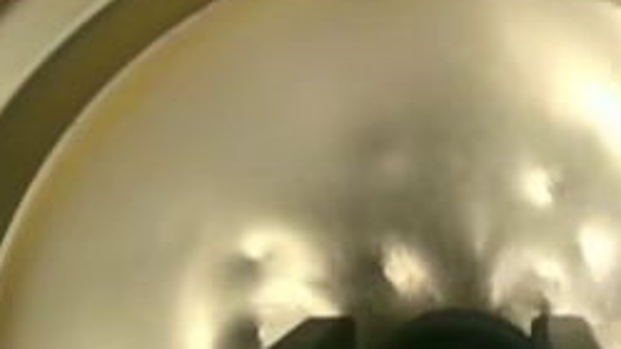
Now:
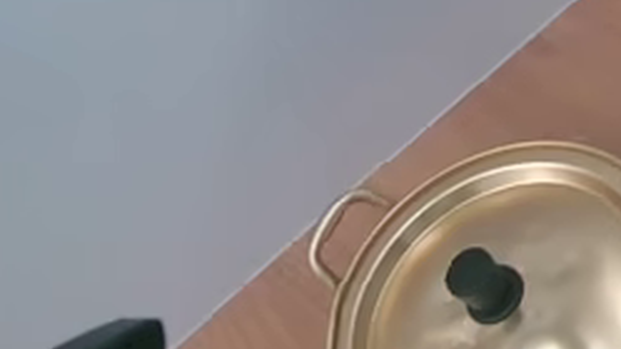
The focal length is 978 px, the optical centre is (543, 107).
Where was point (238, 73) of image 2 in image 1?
hidden
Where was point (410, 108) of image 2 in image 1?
hidden
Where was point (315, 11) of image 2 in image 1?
out of view
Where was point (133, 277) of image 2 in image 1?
out of view
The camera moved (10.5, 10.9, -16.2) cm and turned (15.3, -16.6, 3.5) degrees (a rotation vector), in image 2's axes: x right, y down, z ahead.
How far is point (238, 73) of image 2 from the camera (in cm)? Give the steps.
In image 1: hidden, so can't triangulate
Depth ≈ 52.8 cm
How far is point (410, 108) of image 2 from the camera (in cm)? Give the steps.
In image 1: hidden, so can't triangulate
Depth ≈ 60.7 cm
